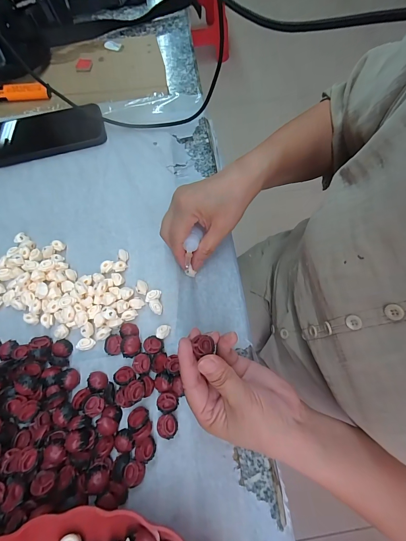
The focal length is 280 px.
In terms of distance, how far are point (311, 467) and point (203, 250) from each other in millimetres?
214

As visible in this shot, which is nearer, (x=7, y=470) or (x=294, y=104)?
(x=7, y=470)

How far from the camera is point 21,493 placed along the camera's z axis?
220mm

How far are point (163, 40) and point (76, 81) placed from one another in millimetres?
180

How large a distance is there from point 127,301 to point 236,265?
12.9 cm

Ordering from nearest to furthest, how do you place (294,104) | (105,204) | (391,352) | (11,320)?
1. (391,352)
2. (11,320)
3. (105,204)
4. (294,104)

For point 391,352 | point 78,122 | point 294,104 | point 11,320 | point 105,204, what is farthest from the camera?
point 294,104

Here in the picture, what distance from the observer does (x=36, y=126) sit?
395 mm

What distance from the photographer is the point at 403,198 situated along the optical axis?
0.649ft

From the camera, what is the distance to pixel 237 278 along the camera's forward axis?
31.8cm

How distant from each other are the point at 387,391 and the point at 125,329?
232 millimetres

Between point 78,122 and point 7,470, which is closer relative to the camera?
point 7,470

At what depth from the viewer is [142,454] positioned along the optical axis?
0.241m

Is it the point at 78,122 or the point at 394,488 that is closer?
the point at 394,488

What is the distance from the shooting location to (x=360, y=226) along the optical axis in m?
0.221

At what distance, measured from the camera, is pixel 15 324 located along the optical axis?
0.297 metres

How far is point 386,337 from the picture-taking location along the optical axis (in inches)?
8.09

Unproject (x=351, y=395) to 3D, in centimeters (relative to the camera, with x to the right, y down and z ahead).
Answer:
(12.7, 10.6, 23.6)

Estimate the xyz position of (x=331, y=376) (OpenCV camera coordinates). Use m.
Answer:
(0.121, 0.100, 0.260)

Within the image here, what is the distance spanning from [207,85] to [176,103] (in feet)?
4.413

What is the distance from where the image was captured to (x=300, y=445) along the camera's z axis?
22.0 centimetres

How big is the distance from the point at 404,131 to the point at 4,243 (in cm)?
41.5

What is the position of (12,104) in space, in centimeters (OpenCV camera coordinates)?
(-30.1, -26.2, 43.5)
